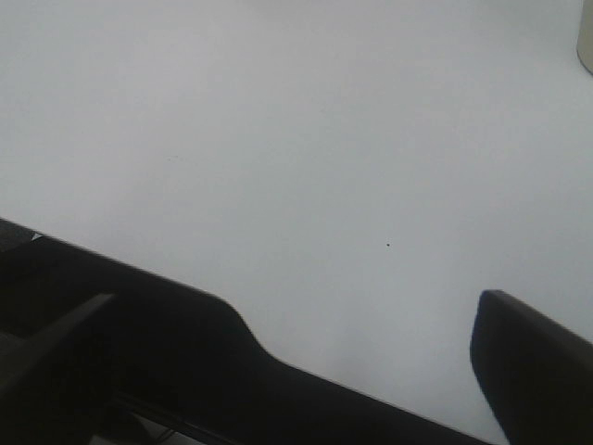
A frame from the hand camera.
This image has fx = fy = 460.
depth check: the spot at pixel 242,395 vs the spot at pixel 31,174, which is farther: The spot at pixel 31,174.
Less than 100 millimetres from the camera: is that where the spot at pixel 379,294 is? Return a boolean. False
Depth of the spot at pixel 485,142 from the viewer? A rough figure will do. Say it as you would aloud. Three hundred sixty-three millimetres.
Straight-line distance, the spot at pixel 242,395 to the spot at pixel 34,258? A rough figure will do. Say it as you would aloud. One hundred eighty-one millimetres.
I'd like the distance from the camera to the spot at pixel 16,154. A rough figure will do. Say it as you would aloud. Three hundred seventy-two millimetres.
